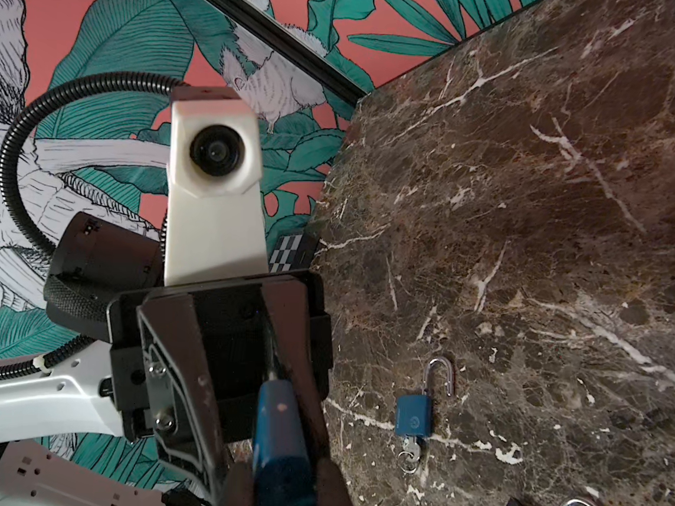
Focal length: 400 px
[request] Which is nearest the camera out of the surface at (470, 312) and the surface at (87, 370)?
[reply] The surface at (87, 370).
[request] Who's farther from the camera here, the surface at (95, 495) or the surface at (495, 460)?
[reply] The surface at (95, 495).
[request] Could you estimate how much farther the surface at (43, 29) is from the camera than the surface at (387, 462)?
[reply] Around 21.1 centimeters.
